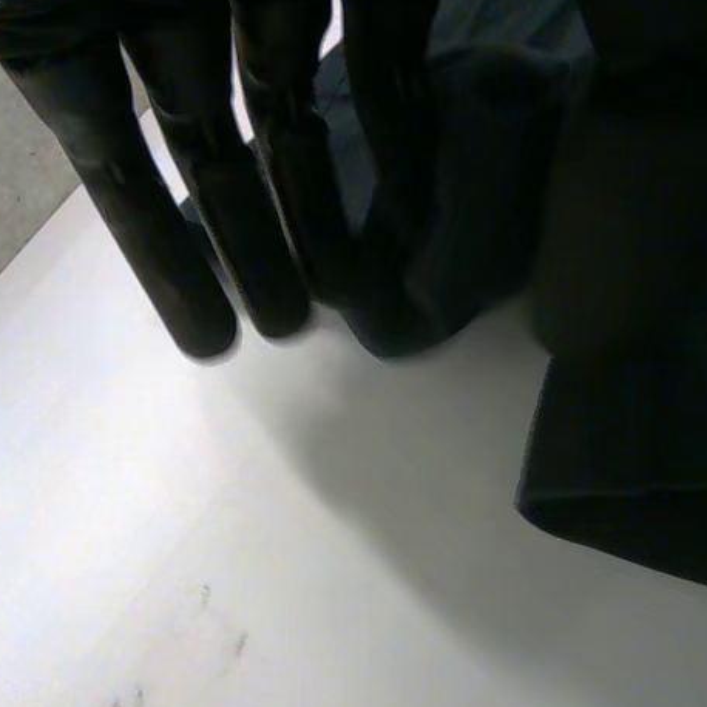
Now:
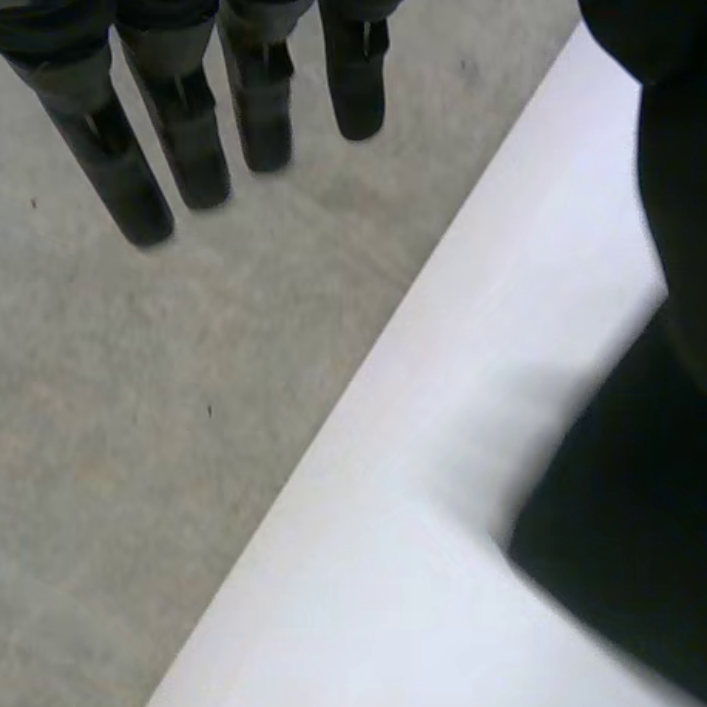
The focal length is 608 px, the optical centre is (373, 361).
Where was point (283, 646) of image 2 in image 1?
[5, 342]
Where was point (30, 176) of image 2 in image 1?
out of view
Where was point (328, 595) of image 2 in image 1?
[49, 301]
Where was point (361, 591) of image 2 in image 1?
[77, 291]
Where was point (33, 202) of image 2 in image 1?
out of view
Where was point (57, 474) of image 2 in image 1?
out of view
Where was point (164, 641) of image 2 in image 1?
out of view
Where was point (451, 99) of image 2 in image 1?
out of view
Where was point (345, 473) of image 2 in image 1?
[81, 224]
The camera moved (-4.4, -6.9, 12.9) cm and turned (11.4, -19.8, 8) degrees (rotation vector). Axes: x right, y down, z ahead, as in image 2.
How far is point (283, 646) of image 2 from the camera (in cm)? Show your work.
Match in image 1: (5, 342)
Lens distortion: small
Without the rotation = (5, 342) rotated by (-11.4, 19.8, -8) degrees = (255, 492)
Parallax in y = 492 - 646 = -154 px
Pixels from centre = 492 - 361 = 131 px
Depth = (focal length · move down - pixels from centre · move ahead) / parallax = (608 · (-6.9) - 131 · 12.9) / (-154) = (-4195.2 - 1689.9) / (-154) = -5885.1 / (-154) = 38.2 cm
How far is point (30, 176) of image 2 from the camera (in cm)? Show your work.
Match in image 1: out of view, so can't triangulate
Depth ≈ 50.2 cm
